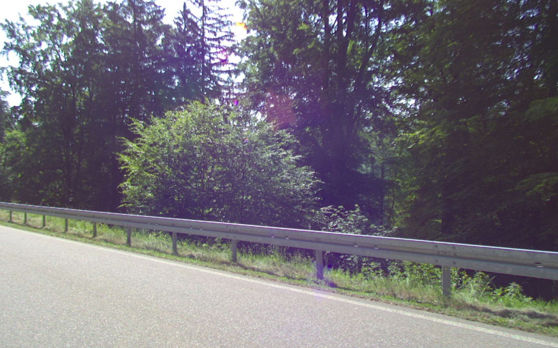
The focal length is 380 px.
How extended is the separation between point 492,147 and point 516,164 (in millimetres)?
1139

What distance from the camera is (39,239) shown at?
10726 millimetres

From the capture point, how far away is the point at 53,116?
41.3 metres

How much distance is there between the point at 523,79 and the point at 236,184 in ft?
39.0

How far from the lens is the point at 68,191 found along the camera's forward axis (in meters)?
42.8

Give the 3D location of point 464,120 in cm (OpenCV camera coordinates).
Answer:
(639, -179, 1373)

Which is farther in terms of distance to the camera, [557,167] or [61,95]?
[61,95]

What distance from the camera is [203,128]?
1682cm

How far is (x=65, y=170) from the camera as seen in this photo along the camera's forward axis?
41289mm

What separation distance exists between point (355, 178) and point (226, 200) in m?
14.0

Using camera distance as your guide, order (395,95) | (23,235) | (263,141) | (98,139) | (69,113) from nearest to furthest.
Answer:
(23,235), (263,141), (395,95), (98,139), (69,113)

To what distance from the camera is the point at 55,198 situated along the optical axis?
42.4 meters

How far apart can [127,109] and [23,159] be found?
48.4 ft

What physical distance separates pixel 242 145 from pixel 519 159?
10409 mm

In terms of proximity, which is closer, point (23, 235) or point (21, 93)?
point (23, 235)

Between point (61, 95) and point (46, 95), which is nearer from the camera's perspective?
point (46, 95)

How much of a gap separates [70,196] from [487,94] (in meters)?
46.4

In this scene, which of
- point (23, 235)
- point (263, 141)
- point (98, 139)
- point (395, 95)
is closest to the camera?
point (23, 235)

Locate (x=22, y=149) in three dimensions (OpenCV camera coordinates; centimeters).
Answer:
(-2909, -277, 4168)

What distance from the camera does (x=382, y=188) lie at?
80.9 feet

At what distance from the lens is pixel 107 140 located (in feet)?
133

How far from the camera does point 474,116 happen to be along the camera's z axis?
14.8m

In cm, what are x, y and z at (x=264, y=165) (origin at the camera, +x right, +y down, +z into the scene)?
(-62, -37, 1641)
